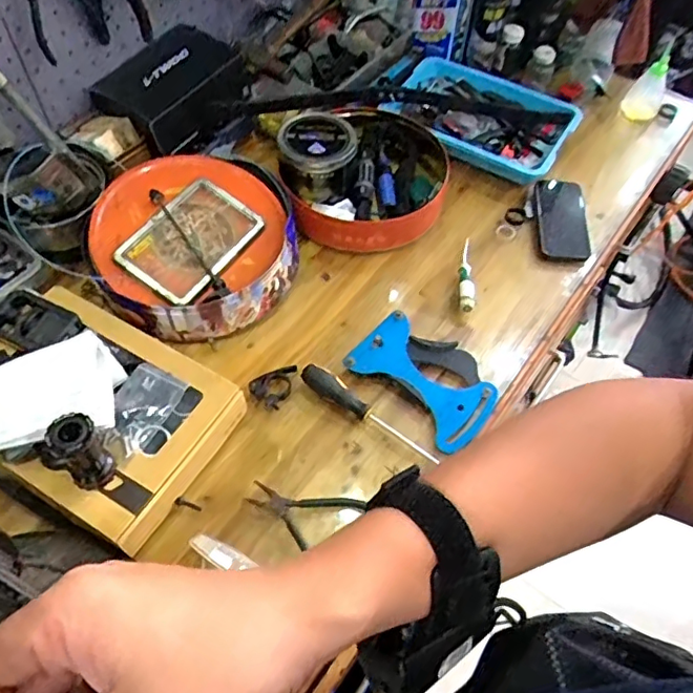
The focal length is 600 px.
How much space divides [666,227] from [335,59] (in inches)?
57.53

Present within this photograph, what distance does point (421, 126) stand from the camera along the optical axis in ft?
3.448

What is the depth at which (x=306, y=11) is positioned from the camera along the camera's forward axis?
112.3cm

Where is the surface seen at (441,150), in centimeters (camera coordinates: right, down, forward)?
(16.7, -34.5, 104.9)

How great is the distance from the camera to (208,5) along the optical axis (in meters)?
1.027

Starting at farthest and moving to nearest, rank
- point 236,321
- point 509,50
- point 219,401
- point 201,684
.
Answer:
point 509,50 > point 236,321 > point 219,401 > point 201,684

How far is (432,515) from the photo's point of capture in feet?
0.846

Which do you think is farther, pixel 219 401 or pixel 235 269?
pixel 235 269

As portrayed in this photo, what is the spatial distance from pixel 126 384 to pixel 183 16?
669 millimetres

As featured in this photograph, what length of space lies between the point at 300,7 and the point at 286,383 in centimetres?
75.2

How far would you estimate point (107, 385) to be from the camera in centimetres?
68.4

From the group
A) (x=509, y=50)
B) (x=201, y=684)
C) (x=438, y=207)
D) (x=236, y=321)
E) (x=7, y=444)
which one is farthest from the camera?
(x=509, y=50)

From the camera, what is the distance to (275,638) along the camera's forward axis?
21.5cm

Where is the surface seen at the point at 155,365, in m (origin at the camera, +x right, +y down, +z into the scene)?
(-0.240, 0.024, 0.749)

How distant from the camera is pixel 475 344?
86.9cm

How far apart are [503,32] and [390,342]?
25.50 inches

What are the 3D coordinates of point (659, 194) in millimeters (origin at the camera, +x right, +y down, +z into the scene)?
(627, -304, 1193)

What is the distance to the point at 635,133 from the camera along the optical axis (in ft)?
4.086

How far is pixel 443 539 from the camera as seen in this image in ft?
0.828

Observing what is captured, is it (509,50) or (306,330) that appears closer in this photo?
(306,330)

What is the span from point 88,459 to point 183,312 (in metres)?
0.228

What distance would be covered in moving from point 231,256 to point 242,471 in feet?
0.999

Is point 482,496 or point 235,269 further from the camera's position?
point 235,269
